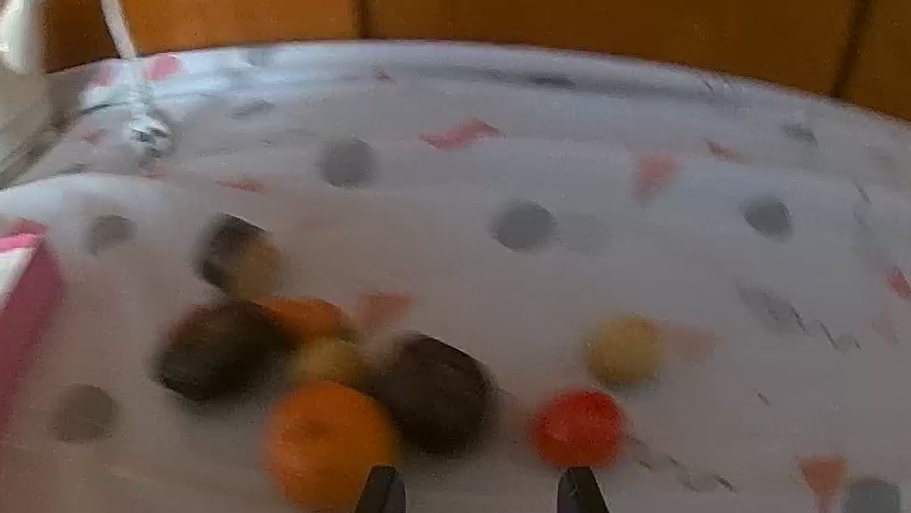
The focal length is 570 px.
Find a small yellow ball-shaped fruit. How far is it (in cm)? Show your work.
Location: (623, 349)
Opposite edges: (585, 355), (662, 345)
Size in pixels = sqrt((662 - 585)^2 + (355 - 345)^2) = 78 px
Real size ≈ 3.0 cm
Distance from the camera = focal length * real size / size in pixels = 570 * 3.0 / 78 = 21.9 cm
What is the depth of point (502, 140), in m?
0.29
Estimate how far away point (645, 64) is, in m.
0.38
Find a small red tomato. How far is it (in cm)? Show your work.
Location: (582, 425)
Opposite edges: (530, 429), (624, 429)
Size in pixels = 624 - 530 = 94 px
Real size ≈ 3.1 cm
Distance from the camera = focal length * real size / size in pixels = 570 * 3.1 / 94 = 18.8 cm
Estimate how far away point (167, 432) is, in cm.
18.3
